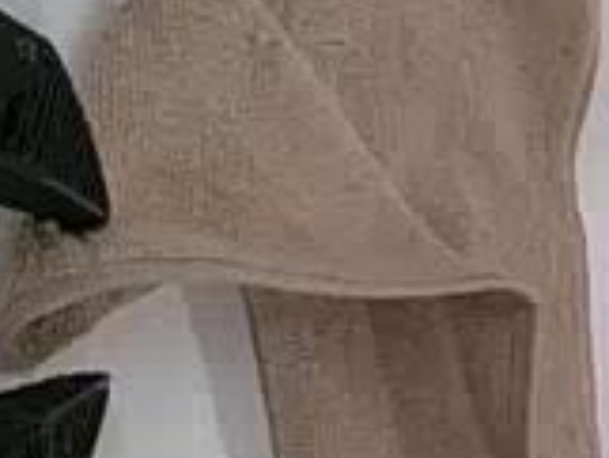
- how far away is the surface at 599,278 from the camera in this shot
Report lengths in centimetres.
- 41.3 centimetres
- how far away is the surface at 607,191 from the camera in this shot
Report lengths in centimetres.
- 42.5 centimetres
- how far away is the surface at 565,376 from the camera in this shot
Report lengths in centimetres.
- 36.0 centimetres
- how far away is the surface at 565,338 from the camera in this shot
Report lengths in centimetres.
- 36.5 centimetres
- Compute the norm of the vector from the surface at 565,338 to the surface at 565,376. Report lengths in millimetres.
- 17 millimetres
